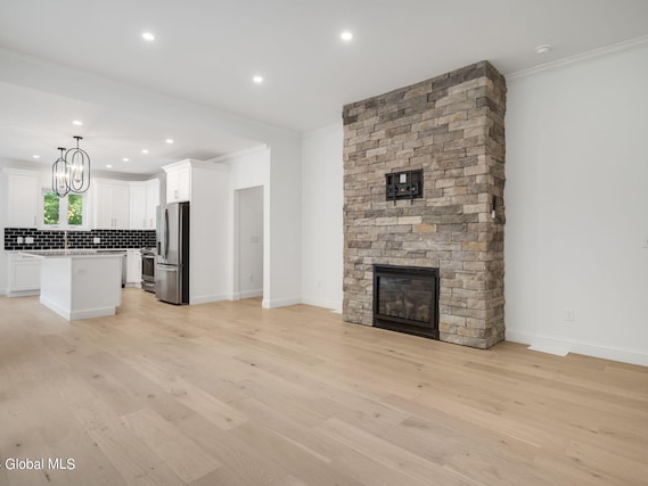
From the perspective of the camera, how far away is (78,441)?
2.04 meters

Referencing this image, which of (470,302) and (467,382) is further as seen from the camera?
(470,302)

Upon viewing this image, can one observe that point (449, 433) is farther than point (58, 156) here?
No

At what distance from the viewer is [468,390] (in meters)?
2.76

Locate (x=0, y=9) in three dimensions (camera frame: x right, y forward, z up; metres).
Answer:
(-2.56, 2.89, 1.84)

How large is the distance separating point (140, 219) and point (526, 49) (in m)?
8.43

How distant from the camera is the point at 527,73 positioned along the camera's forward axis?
13.0 ft

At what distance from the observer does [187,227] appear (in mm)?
6328

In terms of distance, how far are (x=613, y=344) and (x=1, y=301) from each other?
9.04 metres

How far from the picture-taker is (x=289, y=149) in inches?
246

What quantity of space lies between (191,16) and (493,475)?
3749 mm

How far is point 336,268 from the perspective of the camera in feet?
19.1

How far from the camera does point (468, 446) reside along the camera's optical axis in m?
2.02

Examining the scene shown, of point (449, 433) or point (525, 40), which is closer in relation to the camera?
point (449, 433)

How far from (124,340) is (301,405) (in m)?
2.55

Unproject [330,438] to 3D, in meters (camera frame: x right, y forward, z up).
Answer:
(0.04, 2.10, -1.12)

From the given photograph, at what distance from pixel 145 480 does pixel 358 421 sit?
1.20 meters

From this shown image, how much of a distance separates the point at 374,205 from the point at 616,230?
98.5 inches

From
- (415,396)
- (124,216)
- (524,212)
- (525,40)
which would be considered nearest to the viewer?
(415,396)

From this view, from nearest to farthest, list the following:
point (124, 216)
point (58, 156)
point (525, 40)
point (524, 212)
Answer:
point (525, 40), point (524, 212), point (58, 156), point (124, 216)

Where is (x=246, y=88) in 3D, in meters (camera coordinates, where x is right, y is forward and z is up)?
(-0.94, 4.44, 1.88)

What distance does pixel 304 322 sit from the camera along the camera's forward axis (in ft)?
16.2

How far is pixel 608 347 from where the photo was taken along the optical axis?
3.48 metres
